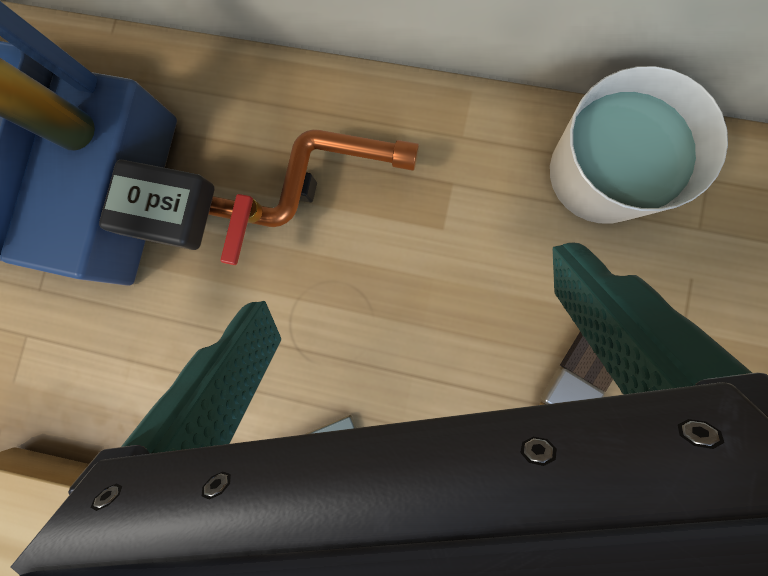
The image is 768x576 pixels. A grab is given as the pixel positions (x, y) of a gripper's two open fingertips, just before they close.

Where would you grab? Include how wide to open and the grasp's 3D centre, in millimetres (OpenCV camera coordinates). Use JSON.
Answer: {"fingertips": [[280, 161], [323, 227]], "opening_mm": 71, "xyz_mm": [-71, -81, 333]}

